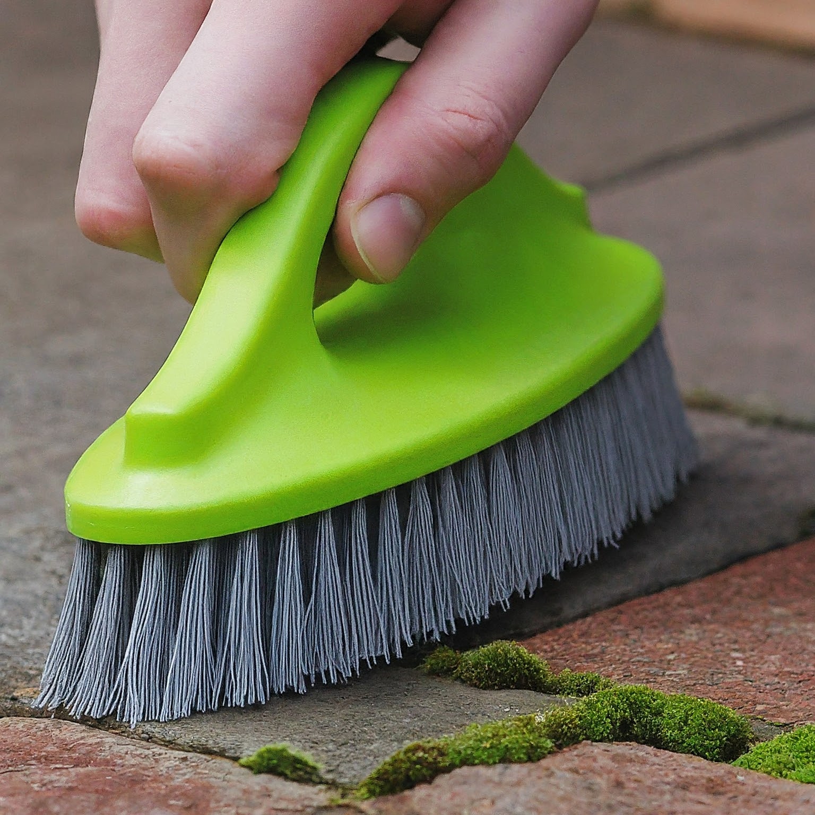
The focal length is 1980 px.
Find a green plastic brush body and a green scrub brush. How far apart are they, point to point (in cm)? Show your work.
Green plastic brush body: pixel (363, 349), depth ≈ 39.3 cm
Green scrub brush: pixel (363, 442), depth ≈ 37.0 cm
Difference in the image plane ≈ 1.8 cm
Depth difference = 39.3 − 37.0 = 2.3 cm
Distance = √(difference in the image plane² + depth difference²) = √(1.8² + 2.3²) = 2.9 cm
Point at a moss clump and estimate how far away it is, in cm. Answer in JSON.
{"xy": [652, 722], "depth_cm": 34.9}
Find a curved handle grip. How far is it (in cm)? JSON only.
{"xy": [258, 284], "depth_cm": 37.3}
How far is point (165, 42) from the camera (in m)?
0.408
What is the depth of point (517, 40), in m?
0.395
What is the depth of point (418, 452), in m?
0.376
